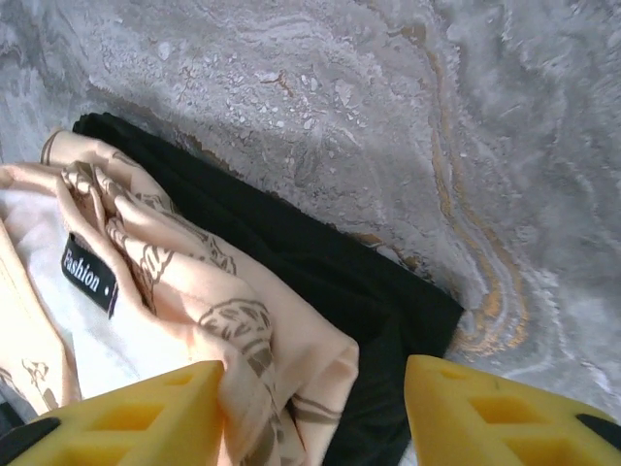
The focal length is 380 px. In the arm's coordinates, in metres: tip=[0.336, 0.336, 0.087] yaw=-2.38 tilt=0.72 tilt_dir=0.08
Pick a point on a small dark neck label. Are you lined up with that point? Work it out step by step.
Small dark neck label: at (86, 275)
Where the gripper would land if lowered straight down: (338, 363)
Offset right in the picture ≈ -0.107 m
Offset up in the picture ≈ 0.020 m
Picture right, in the arm's axes = (cos(yaw), sin(yaw)) = (cos(-2.38), sin(-2.38)) = (-0.724, -0.690)
Picture up, in the arm's axes = (-sin(yaw), cos(yaw)) = (0.690, -0.724)
Move = offset right · picture right + offset up · picture up = -0.107 · (-0.724, -0.690) + 0.020 · (0.690, -0.724) = (0.091, 0.059) m
Goal = tip + move = (0.336, 0.336) + (0.091, 0.059) = (0.427, 0.395) m
Distance to move = √(0.091² + 0.059²) = 0.108 m
Lined up (within 0.02 m)? 0.108 ≥ 0.02, so no
